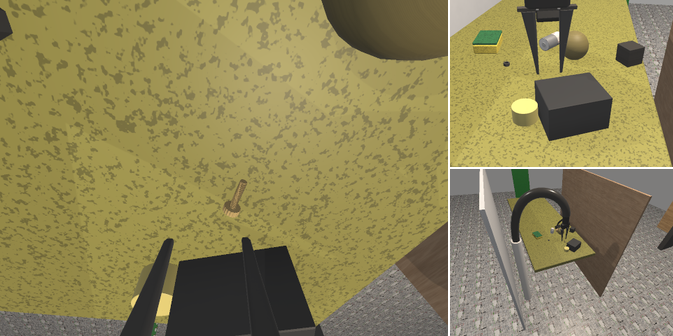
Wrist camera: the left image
I want the depth gap: how far behind the point at (314, 3) is the point at (197, 164) in m? Format: JSON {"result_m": 0.039}
0.05 m: is the bolt located at (233, 205) farther than that from the camera? Format: JSON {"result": true}
Can you tell me which is farther away, the point at (388, 221) or the point at (409, 159)? Format: JSON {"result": "point at (388, 221)"}
delta depth the point at (214, 230) vs the point at (214, 113) in m? Format: JSON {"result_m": 0.048}
Less than 0.06 m from the camera: is that where the box located at (224, 296) is? Format: JSON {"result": false}
